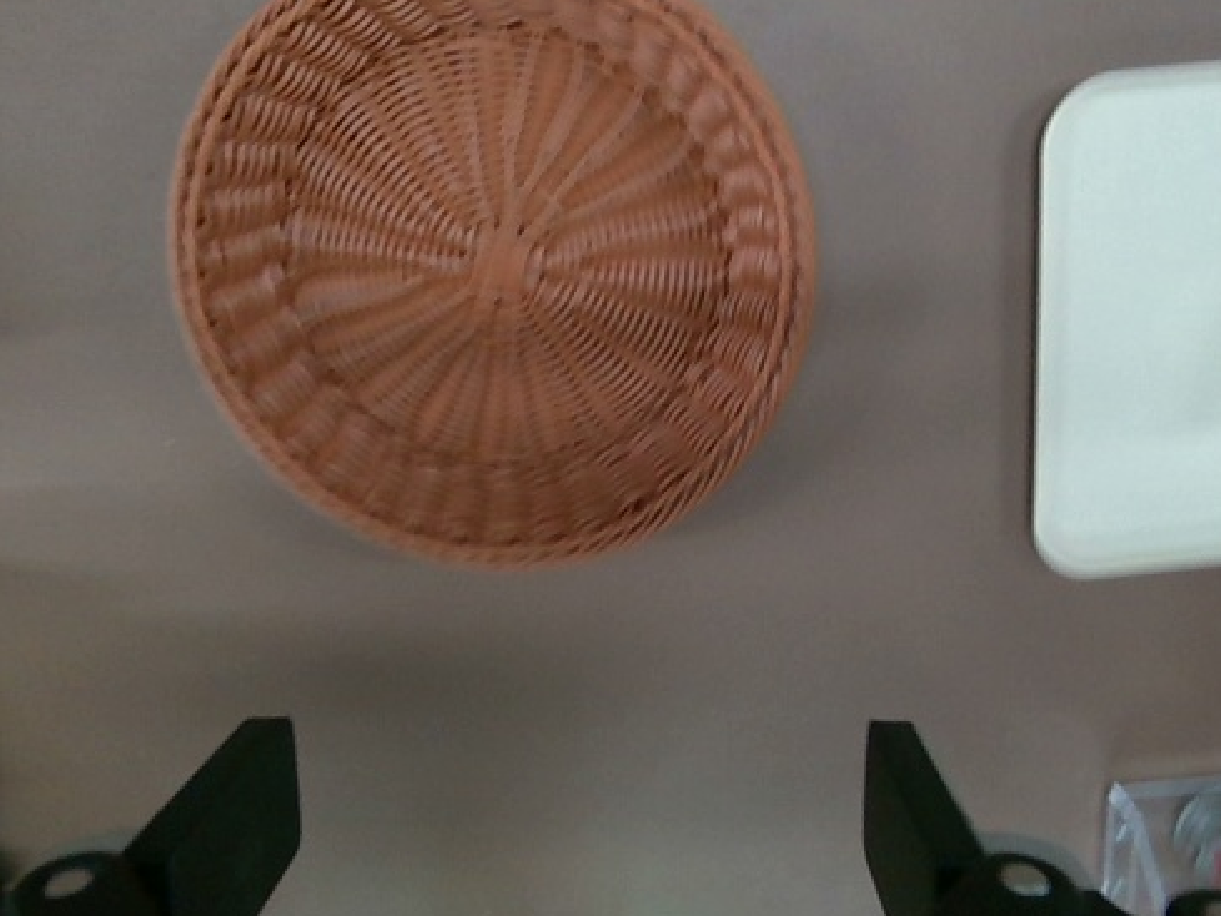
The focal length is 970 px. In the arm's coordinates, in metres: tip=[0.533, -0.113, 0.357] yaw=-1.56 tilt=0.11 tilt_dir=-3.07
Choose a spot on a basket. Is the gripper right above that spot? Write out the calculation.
Basket: pixel (493, 240)
Spot straight below the gripper: (627, 343)
Offset right in the image ≈ -0.065 m
Offset up in the image ≈ 0.053 m
Image right, in the arm's axes = (cos(yaw), sin(yaw)) = (cos(-1.56), sin(-1.56)) = (0.011, -1.000)
Image up, in the arm's axes = (-sin(yaw), cos(yaw)) = (1.000, 0.011)
Move = offset right * image right + offset up * image up = -0.065 * (0.011, -1.000) + 0.053 * (1.000, 0.011) = (0.052, 0.066) m
Target = tip + move = (0.533, -0.113) + (0.052, 0.066) = (0.585, -0.047) m
Distance to move = sqrt(0.052^2 + 0.066^2) = 0.084 m
Lined up (within 0.02 m)? 0.084 >= 0.02, so no
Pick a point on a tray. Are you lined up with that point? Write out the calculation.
Tray: pixel (1154, 310)
Spot straight below the gripper: (627, 343)
Offset right in the image ≈ 0.276 m
Offset up in the image ≈ 0.011 m
Image right, in the arm's axes = (cos(yaw), sin(yaw)) = (cos(-1.56), sin(-1.56)) = (0.011, -1.000)
Image up, in the arm's axes = (-sin(yaw), cos(yaw)) = (1.000, 0.011)
Move = offset right * image right + offset up * image up = 0.276 * (0.011, -1.000) + 0.011 * (1.000, 0.011) = (0.014, -0.276) m
Target = tip + move = (0.533, -0.113) + (0.014, -0.276) = (0.547, -0.389) m
Distance to move = sqrt(0.014^2 + (-0.276)^2) = 0.276 m
Lined up (within 0.02 m)? 0.276 >= 0.02, so no
